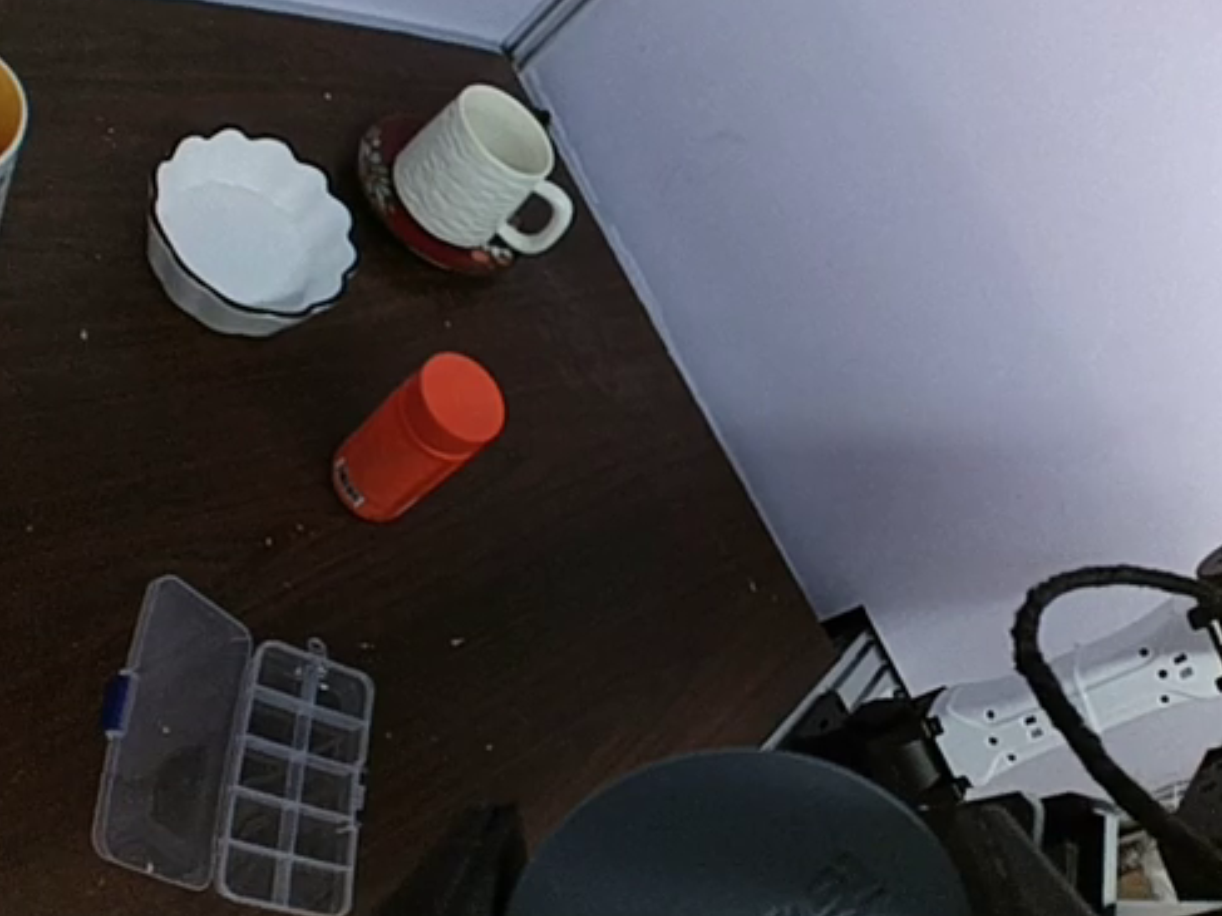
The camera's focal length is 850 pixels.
1. How wide does the small red bottle at pixel (x=440, y=417) measure in centimetres? Number only.
5.0
2. Which lies at the greater depth: the small red bottle at pixel (x=440, y=417) or the scalloped white bowl at pixel (x=249, y=252)?
scalloped white bowl
